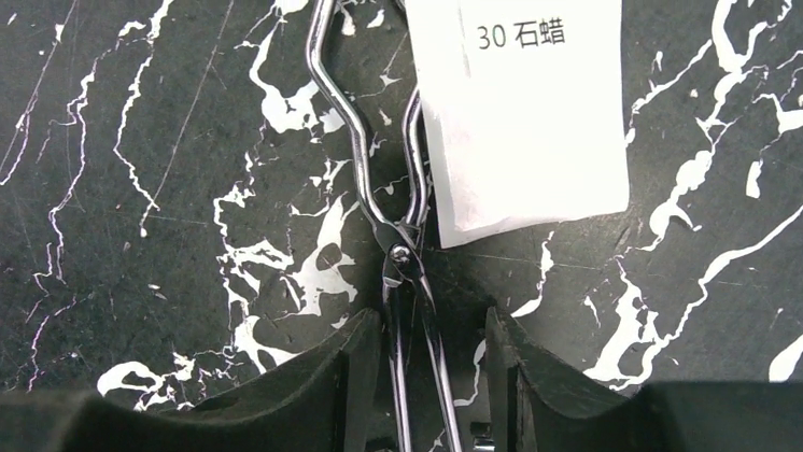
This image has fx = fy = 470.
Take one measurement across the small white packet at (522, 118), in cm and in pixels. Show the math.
Real size ≈ 5.8 cm
Edge pixels: (425, 123), (622, 114)
Size in pixels = √((622 - 425)² + (123 - 114)²) = 197 px
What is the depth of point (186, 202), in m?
0.14
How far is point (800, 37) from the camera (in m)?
0.13
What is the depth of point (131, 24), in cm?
13.0
